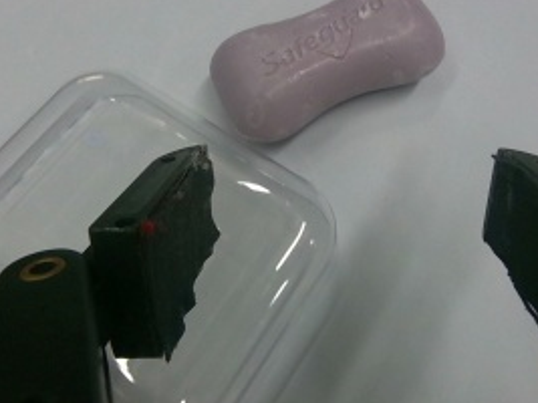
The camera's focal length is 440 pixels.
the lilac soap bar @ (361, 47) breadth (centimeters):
3.8
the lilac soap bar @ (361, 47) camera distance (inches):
6.7
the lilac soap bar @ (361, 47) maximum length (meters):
0.091
